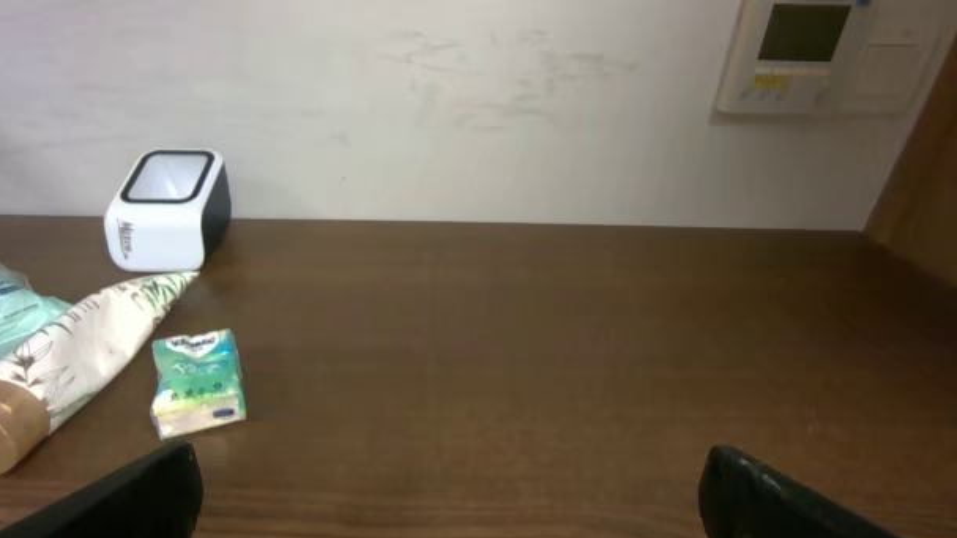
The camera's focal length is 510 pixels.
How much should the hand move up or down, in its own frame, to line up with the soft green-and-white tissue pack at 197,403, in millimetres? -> The gripper should go 126 millimetres down.
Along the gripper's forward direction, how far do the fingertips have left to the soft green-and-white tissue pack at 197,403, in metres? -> Approx. 0.181 metres.
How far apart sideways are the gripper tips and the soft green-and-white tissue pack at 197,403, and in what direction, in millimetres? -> Around 155 millimetres to the left.
